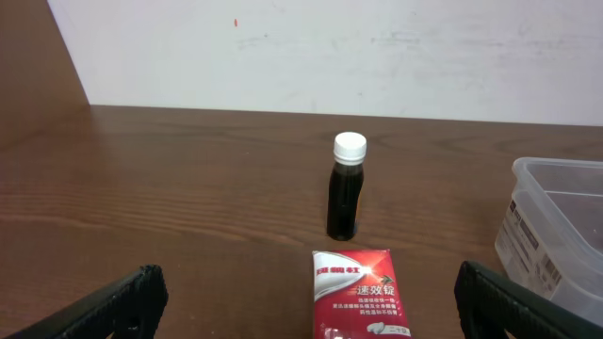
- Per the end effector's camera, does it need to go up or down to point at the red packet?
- down
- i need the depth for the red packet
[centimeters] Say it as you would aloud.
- twenty-two centimetres
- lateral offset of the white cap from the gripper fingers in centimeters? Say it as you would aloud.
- right by four centimetres
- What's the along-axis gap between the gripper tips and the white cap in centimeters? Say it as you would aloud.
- nineteen centimetres
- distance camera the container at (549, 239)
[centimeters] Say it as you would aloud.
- twenty-three centimetres
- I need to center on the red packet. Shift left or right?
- right
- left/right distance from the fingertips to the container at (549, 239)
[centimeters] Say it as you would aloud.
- right by nineteen centimetres
